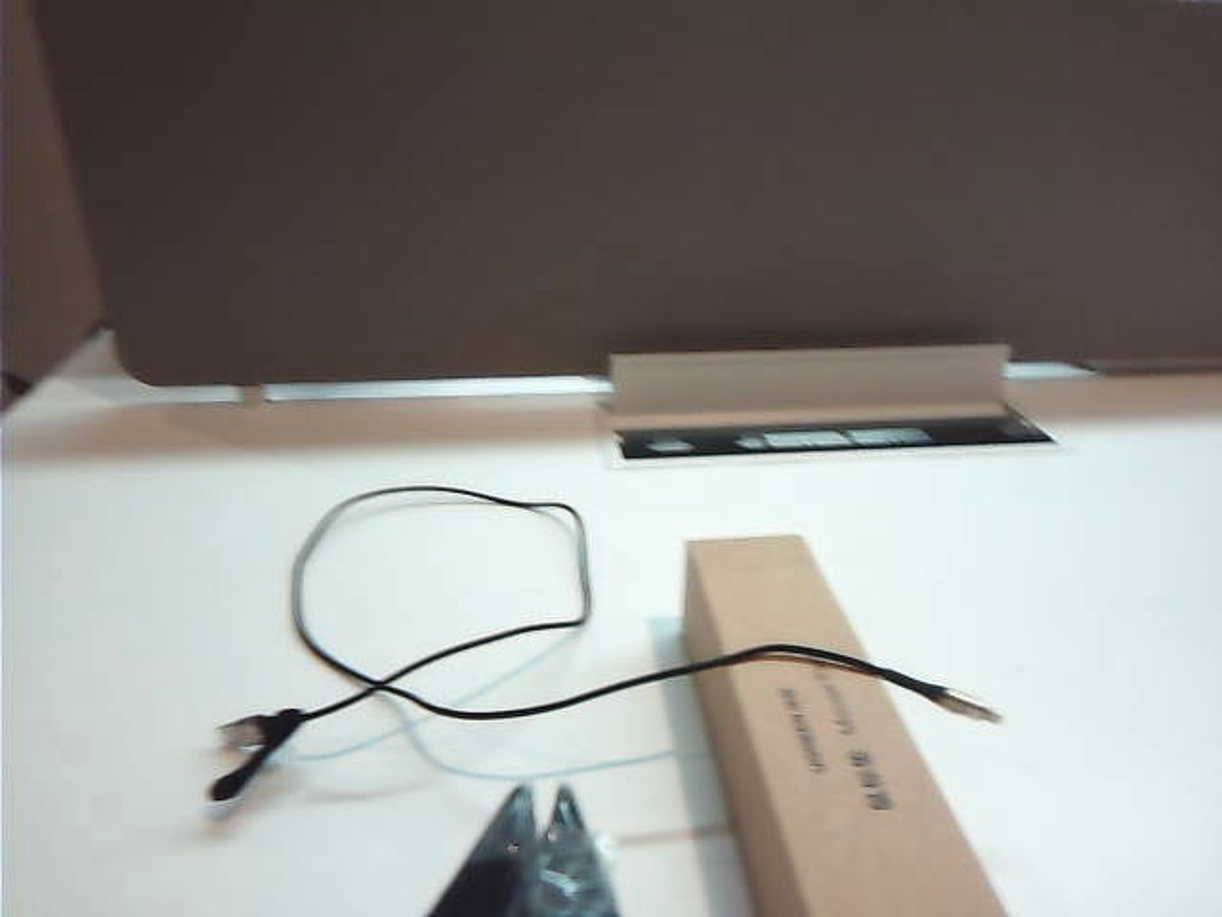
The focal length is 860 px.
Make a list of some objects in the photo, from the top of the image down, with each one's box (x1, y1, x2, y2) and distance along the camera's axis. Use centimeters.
dark desk divider panel: [38, 0, 1222, 384], 67.5 cm
black cable: [212, 485, 999, 800], 40.2 cm
brown cardboard box: [685, 537, 1004, 917], 31.5 cm

